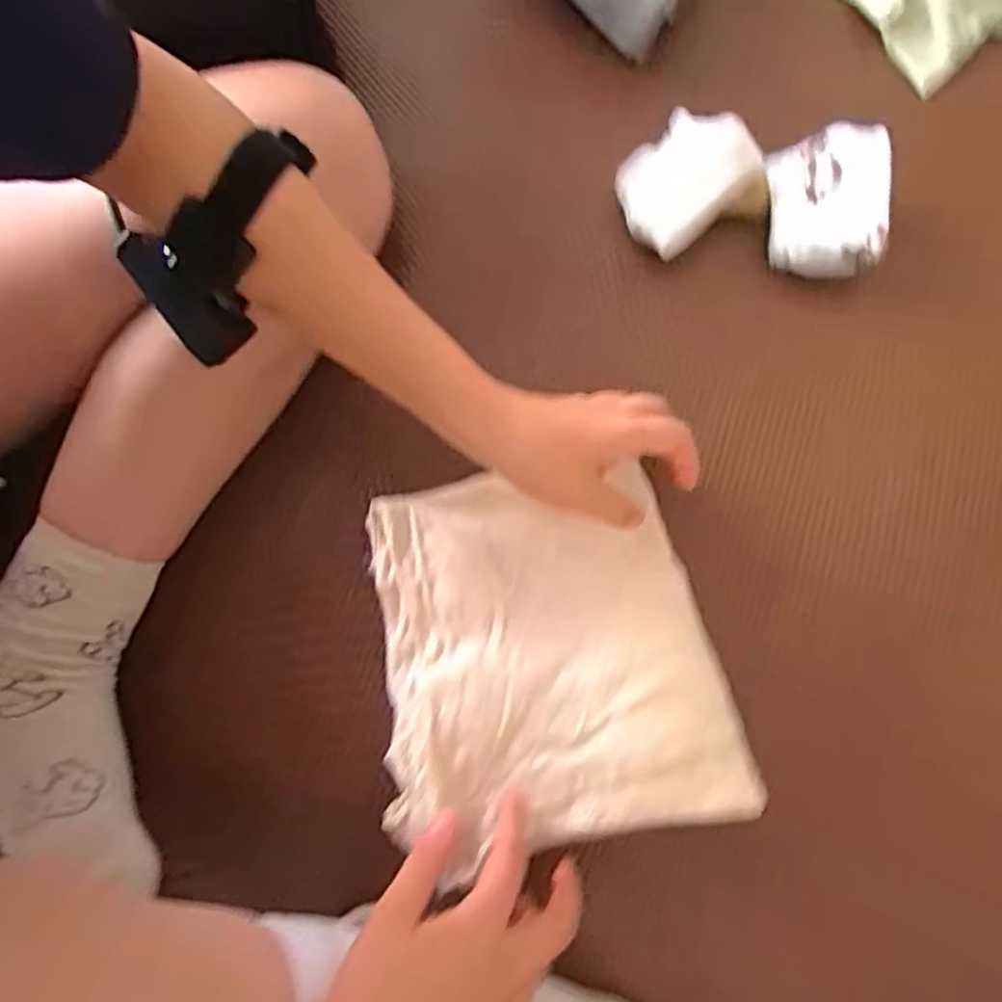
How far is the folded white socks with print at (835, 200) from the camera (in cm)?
46.8
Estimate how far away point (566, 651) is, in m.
0.383
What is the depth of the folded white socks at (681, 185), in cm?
47.9
